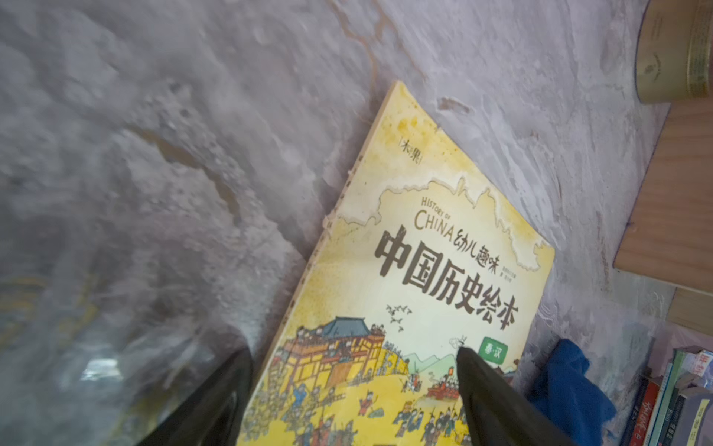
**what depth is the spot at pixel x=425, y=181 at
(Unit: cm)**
approximately 12.3 centimetres

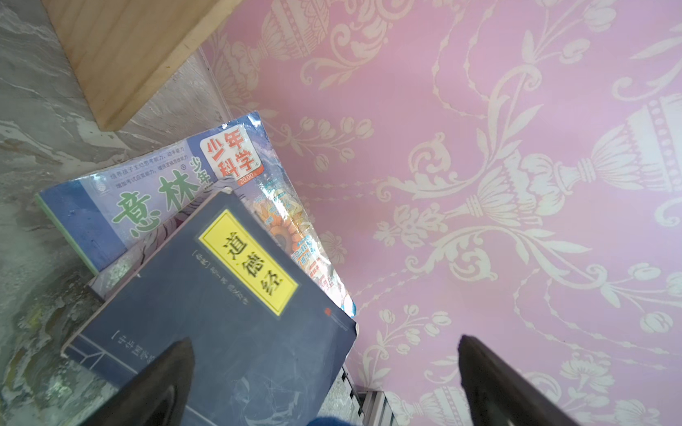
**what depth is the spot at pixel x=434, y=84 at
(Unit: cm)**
approximately 30.4 centimetres

